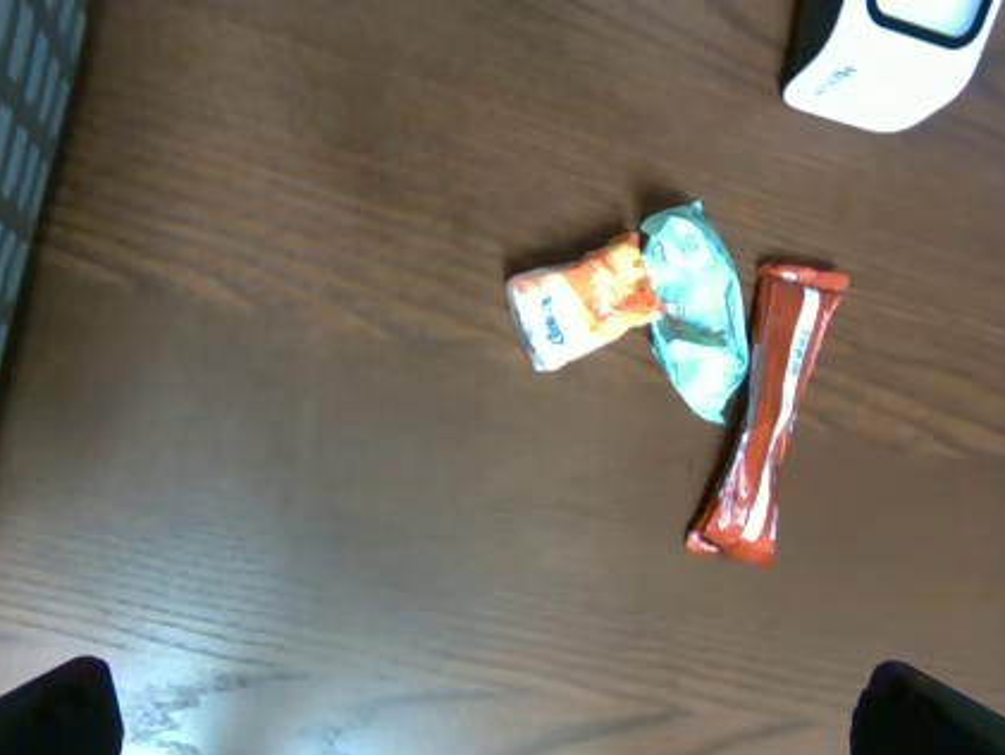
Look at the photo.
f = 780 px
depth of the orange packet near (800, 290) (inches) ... 17.6
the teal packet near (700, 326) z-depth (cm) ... 41.1
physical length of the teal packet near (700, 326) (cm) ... 11.4
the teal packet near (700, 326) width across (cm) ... 4.3
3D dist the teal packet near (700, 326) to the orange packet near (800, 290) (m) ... 0.082
